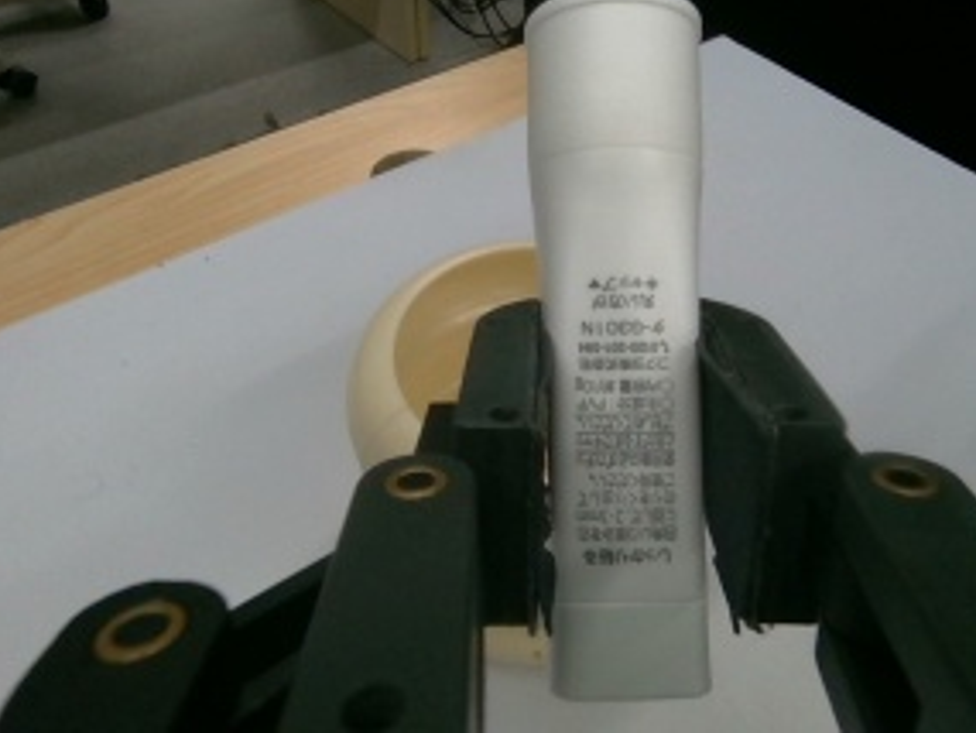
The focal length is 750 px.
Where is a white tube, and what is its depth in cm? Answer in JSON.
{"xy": [614, 121], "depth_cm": 8.8}
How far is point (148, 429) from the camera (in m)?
0.284
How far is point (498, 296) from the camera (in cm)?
23.0
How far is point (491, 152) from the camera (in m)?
0.419
